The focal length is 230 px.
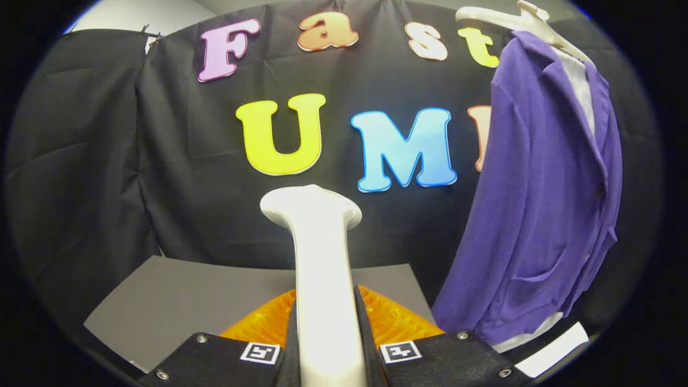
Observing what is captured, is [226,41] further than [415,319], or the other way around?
[226,41]

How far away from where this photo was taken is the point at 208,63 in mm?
606

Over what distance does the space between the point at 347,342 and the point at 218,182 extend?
2.622 feet

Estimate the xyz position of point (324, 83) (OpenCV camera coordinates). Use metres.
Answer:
(-0.065, -0.452, 0.725)

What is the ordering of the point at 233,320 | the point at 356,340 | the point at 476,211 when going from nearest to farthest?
the point at 356,340
the point at 233,320
the point at 476,211

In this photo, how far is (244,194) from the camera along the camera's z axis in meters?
0.765

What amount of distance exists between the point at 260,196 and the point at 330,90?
0.509 m

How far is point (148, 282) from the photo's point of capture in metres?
0.267

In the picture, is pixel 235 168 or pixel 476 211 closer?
pixel 476 211

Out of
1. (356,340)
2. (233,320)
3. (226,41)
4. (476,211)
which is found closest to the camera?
(356,340)

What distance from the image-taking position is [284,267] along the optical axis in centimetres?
83.5

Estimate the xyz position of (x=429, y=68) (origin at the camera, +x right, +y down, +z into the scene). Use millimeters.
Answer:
(335, -546, 695)

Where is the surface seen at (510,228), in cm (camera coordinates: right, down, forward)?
(22.6, 5.3, 24.2)

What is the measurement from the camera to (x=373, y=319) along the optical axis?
3.72 inches

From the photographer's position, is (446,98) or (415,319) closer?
(415,319)

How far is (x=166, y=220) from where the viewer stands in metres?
0.661

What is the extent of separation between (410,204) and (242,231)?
0.643 meters

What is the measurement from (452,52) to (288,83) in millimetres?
682

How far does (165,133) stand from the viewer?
1.972 feet

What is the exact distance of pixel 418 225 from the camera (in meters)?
0.838

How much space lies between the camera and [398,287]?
0.298 metres

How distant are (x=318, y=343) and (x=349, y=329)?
1.6cm

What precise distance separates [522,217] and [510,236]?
0.035 meters
